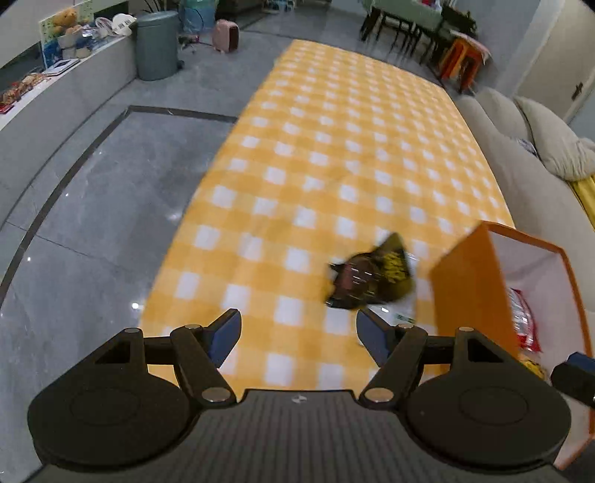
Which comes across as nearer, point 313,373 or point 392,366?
point 392,366

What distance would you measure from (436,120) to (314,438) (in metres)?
0.758

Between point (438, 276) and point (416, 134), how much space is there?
36.6 centimetres

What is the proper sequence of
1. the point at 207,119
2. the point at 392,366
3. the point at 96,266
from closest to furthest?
the point at 392,366 < the point at 96,266 < the point at 207,119

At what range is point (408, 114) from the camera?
0.579m

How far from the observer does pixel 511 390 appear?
50 millimetres

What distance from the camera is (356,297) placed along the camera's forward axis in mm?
278

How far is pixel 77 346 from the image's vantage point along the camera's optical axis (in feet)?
1.667

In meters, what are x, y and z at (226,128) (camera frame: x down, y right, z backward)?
(-0.488, -0.292, -1.032)

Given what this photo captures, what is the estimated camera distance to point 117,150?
87.2 centimetres

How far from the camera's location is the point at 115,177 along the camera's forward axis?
801 millimetres

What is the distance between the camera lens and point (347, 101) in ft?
1.763

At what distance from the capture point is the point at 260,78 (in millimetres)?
1333

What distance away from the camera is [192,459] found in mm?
39

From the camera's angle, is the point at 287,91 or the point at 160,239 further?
the point at 160,239

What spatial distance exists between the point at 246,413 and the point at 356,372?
0.739ft

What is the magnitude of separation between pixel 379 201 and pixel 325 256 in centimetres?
13.3

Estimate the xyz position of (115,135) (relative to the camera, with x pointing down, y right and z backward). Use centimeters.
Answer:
(-47.6, -77.5, -91.5)

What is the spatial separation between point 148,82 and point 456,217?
160.0 centimetres

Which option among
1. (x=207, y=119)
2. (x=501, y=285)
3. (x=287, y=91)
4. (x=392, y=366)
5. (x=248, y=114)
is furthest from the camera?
(x=207, y=119)

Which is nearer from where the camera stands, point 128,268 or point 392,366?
point 392,366

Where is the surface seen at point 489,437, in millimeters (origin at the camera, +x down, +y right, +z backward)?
(41, 41, -38)

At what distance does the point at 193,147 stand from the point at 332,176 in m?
0.756
